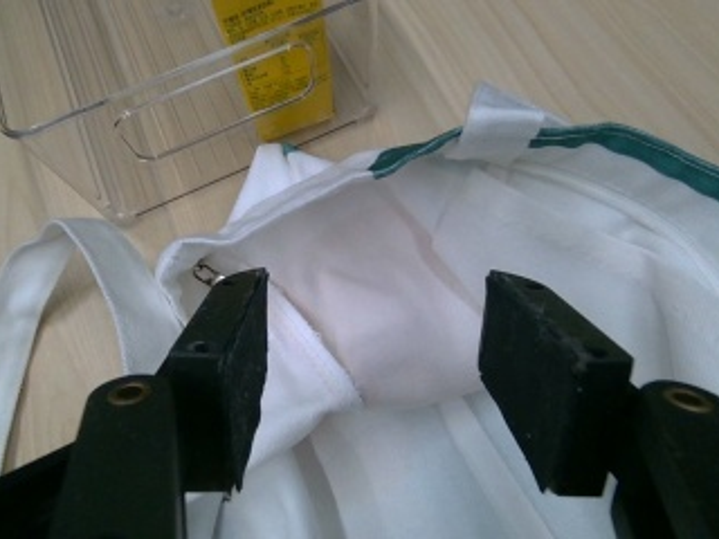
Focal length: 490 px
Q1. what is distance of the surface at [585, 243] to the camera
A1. Approximately 18.5 centimetres.

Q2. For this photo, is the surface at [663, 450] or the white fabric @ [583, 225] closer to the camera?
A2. The surface at [663, 450] is closer.

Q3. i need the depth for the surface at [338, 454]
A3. Looks like 19.9 centimetres.

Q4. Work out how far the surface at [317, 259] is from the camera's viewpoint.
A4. The surface at [317, 259] sits about 21.0 centimetres away.

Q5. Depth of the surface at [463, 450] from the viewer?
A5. That's 19.9 centimetres.

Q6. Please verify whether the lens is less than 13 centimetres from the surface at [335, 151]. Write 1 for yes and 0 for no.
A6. 0

